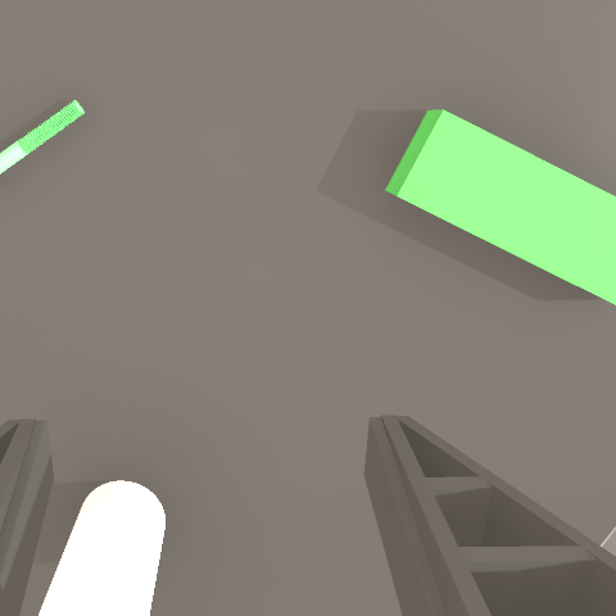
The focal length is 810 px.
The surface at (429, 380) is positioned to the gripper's right.
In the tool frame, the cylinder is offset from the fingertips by 2 cm to the left, 7 cm down and 5 cm forward.
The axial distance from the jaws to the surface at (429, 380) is 9 cm.
